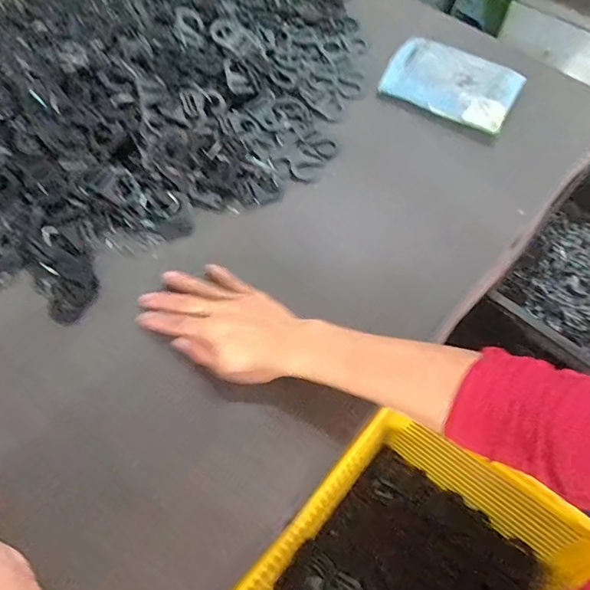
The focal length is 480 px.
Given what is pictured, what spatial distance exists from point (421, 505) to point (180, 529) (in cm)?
24.8

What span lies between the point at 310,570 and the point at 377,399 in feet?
0.639

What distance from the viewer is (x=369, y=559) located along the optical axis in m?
0.456

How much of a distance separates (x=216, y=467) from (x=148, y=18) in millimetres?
558

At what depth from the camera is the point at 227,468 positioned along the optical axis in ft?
1.298

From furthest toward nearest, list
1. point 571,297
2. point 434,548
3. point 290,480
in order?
point 571,297 → point 434,548 → point 290,480

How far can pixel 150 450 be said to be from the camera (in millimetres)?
397

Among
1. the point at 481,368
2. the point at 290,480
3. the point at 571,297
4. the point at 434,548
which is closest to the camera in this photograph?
the point at 481,368

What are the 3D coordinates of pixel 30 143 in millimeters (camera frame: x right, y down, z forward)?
(-290, -166, 521)

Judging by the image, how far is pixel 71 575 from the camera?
342 mm

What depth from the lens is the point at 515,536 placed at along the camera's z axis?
462 millimetres

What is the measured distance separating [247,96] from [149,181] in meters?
0.175

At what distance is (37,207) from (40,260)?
60 mm

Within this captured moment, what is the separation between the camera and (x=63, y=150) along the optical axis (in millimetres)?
511

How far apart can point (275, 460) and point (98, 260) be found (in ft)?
0.881

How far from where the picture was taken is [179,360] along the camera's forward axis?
438 millimetres

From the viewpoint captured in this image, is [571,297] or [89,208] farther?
[571,297]

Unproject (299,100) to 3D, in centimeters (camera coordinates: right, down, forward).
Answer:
(0.6, -25.0, 61.2)

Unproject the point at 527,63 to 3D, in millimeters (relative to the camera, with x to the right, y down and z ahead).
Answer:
(324, -323, 663)

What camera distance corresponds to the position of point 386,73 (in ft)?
2.070

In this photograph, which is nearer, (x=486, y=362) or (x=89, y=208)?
(x=486, y=362)

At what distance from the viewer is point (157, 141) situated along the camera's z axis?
0.521 metres

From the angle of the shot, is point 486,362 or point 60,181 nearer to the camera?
point 486,362
